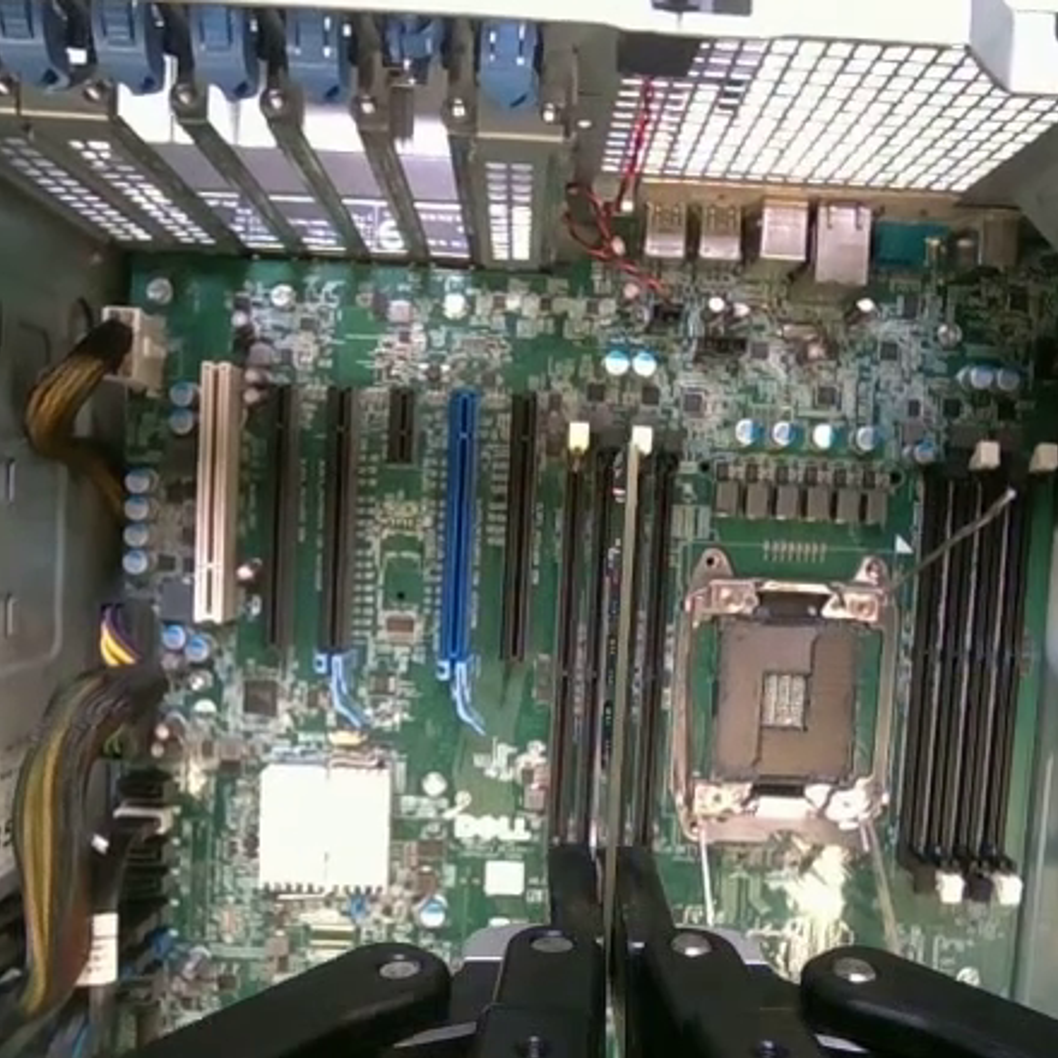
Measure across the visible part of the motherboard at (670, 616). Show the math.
True size: about 30.6 cm
Edge pixels: (157, 638), (1041, 601)
Apparent size = sqrt((1041 - 157)^2 + (638 - 601)^2) = 885 px
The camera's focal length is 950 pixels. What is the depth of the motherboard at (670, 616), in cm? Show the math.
Distance = focal length * true size / apparent size = 950 * 30.6 / 885 = 32.8 cm
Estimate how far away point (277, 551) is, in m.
0.32
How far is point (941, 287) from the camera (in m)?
0.32
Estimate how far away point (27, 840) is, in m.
0.25
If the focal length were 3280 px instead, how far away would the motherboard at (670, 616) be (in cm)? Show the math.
Distance = focal length * true size / apparent size = 3280 * 30.6 / 885 = 113.4 cm
